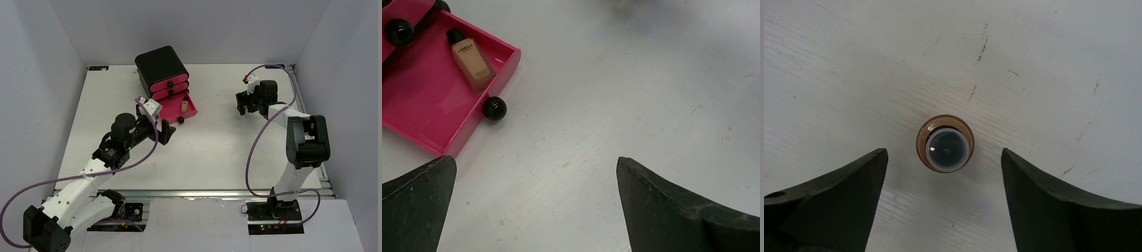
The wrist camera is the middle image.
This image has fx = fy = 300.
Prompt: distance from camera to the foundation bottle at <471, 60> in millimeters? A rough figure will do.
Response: 376 mm.

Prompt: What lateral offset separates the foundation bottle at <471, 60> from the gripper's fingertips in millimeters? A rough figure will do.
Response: Left by 89 mm.

